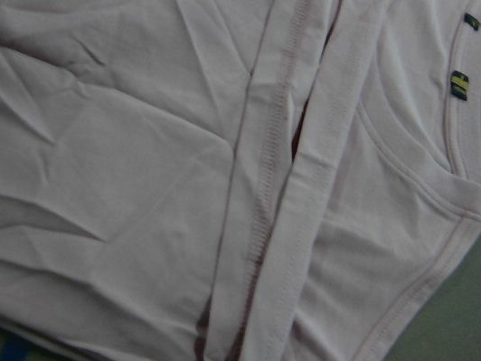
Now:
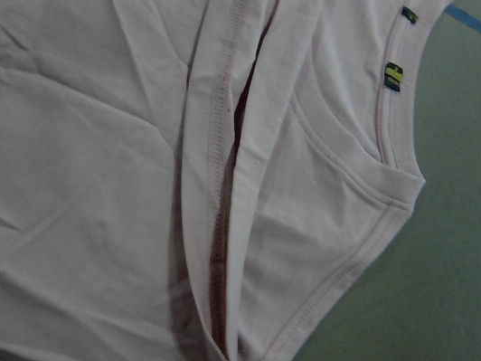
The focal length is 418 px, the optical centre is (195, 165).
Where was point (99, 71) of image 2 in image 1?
[173, 84]
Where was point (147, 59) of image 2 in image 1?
[218, 72]
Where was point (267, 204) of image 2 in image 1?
[342, 217]
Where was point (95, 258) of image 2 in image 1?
[175, 269]
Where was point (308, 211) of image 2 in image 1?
[381, 222]
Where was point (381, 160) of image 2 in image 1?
[451, 171]
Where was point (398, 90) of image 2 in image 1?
[465, 99]
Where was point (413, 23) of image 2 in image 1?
[476, 30]
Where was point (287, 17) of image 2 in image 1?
[351, 27]
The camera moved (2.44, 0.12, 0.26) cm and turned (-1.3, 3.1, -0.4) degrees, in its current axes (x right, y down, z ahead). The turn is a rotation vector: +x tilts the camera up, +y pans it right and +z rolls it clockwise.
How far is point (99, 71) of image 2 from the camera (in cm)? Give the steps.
In image 1: (173, 84)
Lens distortion: small
Corrected for the turn = (173, 84) rotated by (1.3, -3.1, 0.4) degrees = (151, 74)
Disparity in x = 151 - 99 = 52 px
Pixels from centre = 151 - 195 = -44 px
Depth = (focal length * move right - pixels from centre * move ahead) / disparity = (418 * 2.44 - (-44) * 0.26) / 52 = (1019.92 - (-11.44)) / 52 = 1031.36 / 52 = 19.8 cm
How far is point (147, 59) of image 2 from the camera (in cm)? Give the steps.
In image 1: (218, 72)
Lens distortion: small
Corrected for the turn = (218, 72) rotated by (1.3, -3.1, 0.4) degrees = (196, 62)
Disparity in x = 196 - 147 = 49 px
Pixels from centre = 196 - 195 = 1 px
Depth = (focal length * move right - pixels from centre * move ahead) / disparity = (418 * 2.44 - 1 * 0.26) / 49 = (1019.92 - 0.26) / 49 = 1019.66 / 49 = 20.8 cm
